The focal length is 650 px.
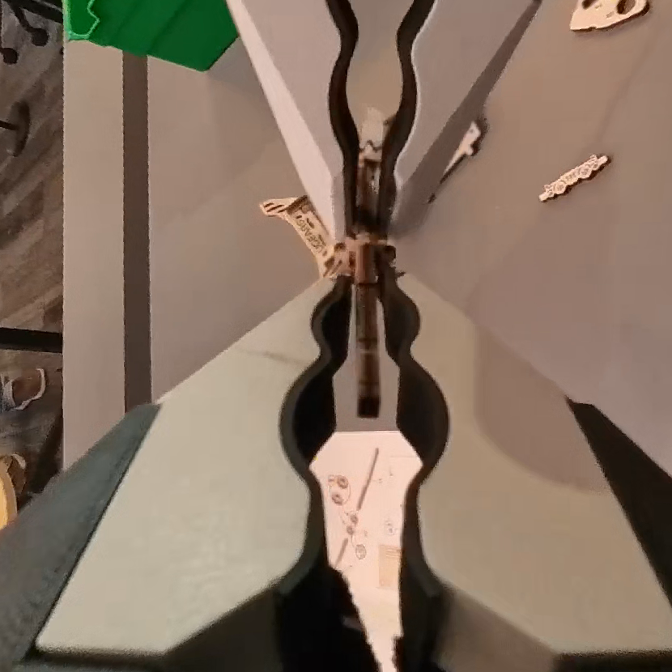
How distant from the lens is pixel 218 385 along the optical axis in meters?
0.099

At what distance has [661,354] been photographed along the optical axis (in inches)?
9.63

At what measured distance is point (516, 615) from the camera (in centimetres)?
6.5

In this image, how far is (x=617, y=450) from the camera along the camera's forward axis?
3.33 inches

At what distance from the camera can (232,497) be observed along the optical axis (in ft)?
0.263

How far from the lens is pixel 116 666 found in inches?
2.47

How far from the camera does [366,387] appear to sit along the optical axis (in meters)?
0.128
